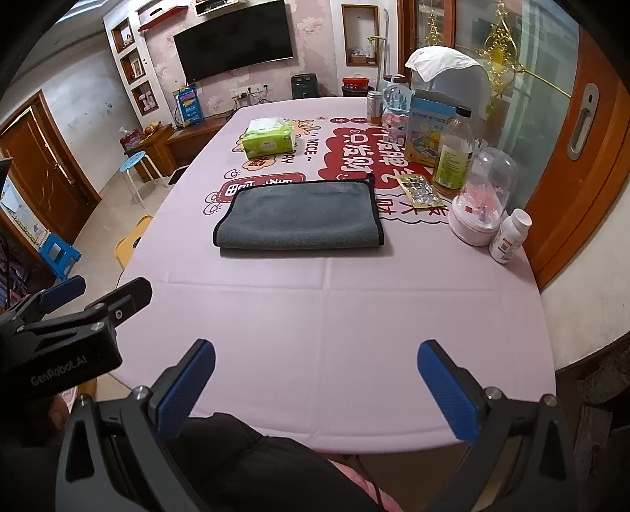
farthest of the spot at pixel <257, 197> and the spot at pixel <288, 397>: spot at pixel <257, 197>
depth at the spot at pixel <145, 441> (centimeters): 4
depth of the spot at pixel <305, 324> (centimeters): 34
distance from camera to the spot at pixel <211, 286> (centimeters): 39
